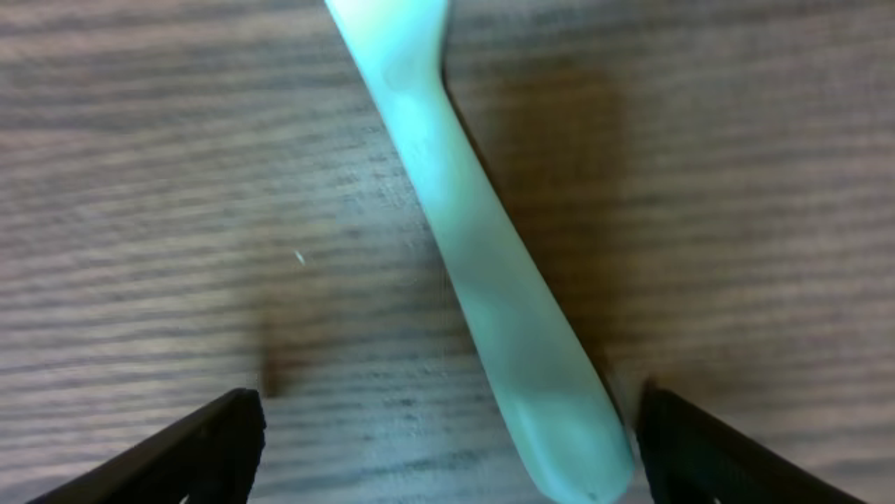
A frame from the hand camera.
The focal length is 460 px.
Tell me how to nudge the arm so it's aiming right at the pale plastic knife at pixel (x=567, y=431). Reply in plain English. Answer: In the wrist camera view, aligning the jaws with the pale plastic knife at pixel (x=567, y=431) takes a move of 2.6 cm to the right and 0.3 cm down.
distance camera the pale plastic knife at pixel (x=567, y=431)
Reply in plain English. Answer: Seen from the camera, the pale plastic knife at pixel (x=567, y=431) lies at a depth of 9.5 cm.
